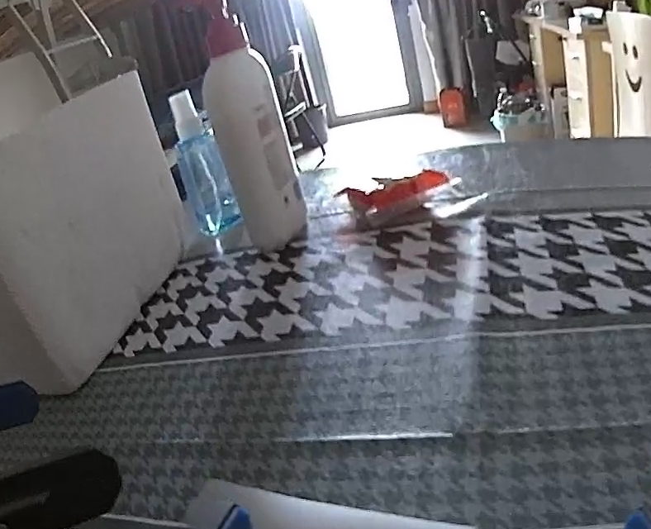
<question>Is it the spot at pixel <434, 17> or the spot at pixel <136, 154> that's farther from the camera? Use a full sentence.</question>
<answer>Checking the spot at pixel <434, 17> against the spot at pixel <136, 154>, the farther from the camera turns out to be the spot at pixel <434, 17>.</answer>
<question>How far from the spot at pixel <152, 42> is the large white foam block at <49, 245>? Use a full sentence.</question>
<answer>A string stretched from the large white foam block at <49, 245> to the spot at pixel <152, 42> would measure 411.3 cm.</answer>
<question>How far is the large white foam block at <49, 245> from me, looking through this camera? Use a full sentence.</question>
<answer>From the look of it, the large white foam block at <49, 245> is 28.0 cm from the camera.</answer>
